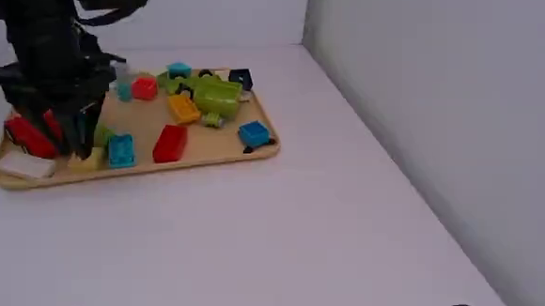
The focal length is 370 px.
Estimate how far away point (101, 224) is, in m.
0.423
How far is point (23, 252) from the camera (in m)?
0.386
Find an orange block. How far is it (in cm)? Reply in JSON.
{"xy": [183, 108], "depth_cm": 57.0}
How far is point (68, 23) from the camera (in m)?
0.342
